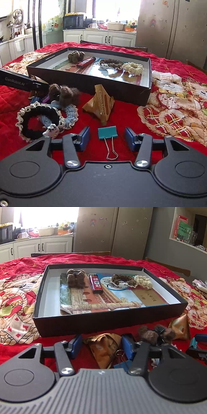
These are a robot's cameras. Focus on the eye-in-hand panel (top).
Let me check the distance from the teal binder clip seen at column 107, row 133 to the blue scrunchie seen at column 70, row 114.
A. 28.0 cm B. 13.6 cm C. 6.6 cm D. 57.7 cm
C.
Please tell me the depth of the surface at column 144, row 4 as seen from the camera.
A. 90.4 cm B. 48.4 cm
A.
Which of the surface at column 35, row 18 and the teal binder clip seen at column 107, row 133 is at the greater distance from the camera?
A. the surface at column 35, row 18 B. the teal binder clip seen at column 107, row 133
A.
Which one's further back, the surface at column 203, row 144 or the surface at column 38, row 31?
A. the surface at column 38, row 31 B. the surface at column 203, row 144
A.
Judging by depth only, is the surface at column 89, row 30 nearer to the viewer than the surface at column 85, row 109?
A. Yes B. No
B.
